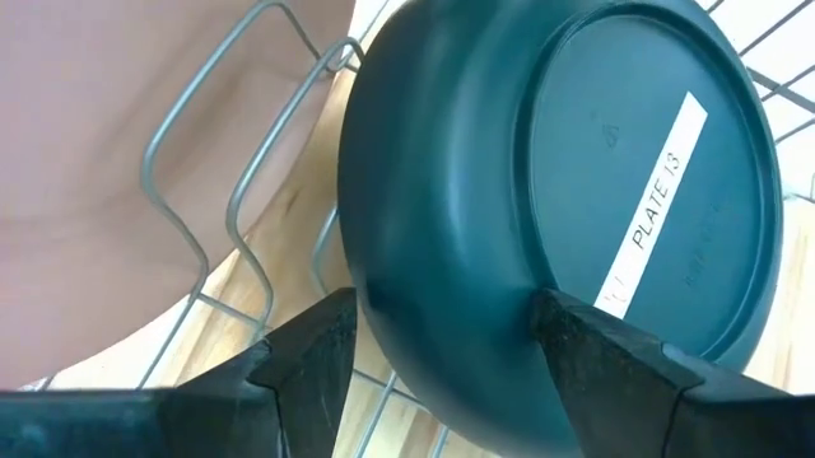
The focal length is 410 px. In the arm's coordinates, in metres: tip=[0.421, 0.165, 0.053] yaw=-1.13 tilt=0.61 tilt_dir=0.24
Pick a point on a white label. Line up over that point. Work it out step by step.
White label: pixel (627, 271)
Going straight down, the gripper lands at: (449, 304)
Gap right in the picture ≈ 0.056 m
Gap up in the picture ≈ 0.011 m
Picture right, in the arm's axes = (cos(yaw), sin(yaw)) = (cos(-1.13), sin(-1.13)) = (0.427, -0.904)
Picture up, in the arm's axes = (-sin(yaw), cos(yaw)) = (0.904, 0.427)
Move = gap right · picture right + gap up · picture up = 0.056 · (0.427, -0.904) + 0.011 · (0.904, 0.427) = (0.034, -0.046) m
New position = tip + move = (0.421, 0.165) + (0.034, -0.046) = (0.455, 0.119) m
Length of the move = √(0.034² + (-0.046)²) = 0.057 m
Lined up already (within 0.02 m)? 0.057 ≥ 0.02, so no
